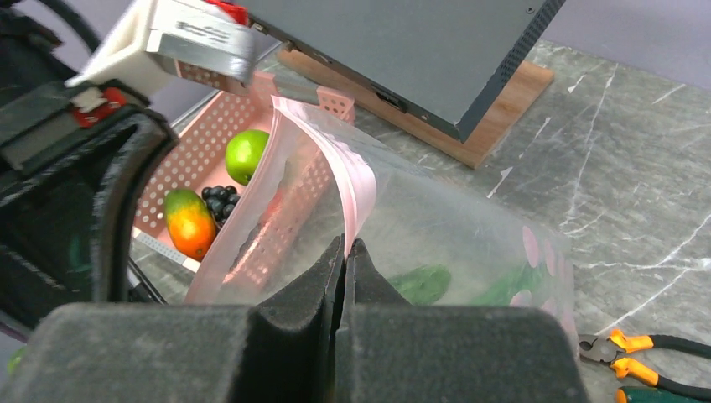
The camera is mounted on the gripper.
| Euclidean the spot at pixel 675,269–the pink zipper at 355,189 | 45.3 centimeters |
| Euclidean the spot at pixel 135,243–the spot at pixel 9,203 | 43.3 centimeters |
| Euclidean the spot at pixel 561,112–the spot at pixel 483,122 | 11.9 centimeters |
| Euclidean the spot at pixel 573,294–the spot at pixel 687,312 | 11.0 centimeters |
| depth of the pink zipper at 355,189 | 11.7 centimeters |
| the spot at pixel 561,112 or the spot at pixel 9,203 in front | the spot at pixel 9,203 |
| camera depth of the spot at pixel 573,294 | 39.2 centimeters |
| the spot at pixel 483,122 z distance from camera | 52.9 centimeters |
